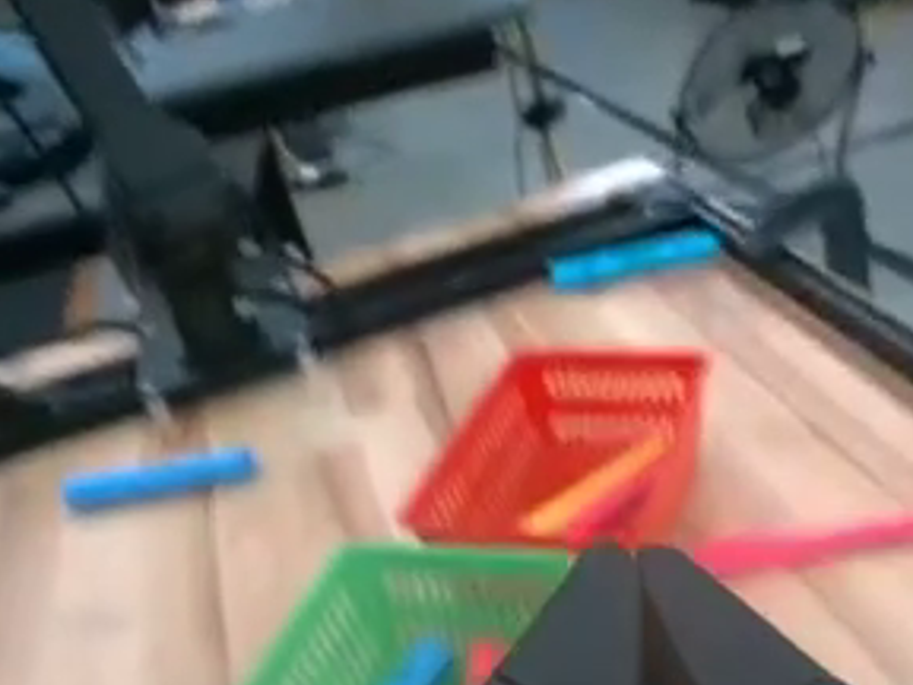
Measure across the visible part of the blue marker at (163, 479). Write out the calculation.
Physical size ≈ 12.4 cm
Edges: (64, 496), (258, 463)
Apparent size = √((258 - 64)² + (496 - 463)²) = 197 px
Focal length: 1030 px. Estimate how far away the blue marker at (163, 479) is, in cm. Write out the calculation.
Depth = focal length × physical size / apparent size = 1030 × 12.4 / 197 = 64.8 cm
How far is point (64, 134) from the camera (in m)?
1.083
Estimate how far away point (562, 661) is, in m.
0.076
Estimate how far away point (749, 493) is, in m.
0.516
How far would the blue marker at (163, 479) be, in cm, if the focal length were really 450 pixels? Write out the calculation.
Depth = focal length × physical size / apparent size = 450 × 12.4 / 197 = 28.3 cm
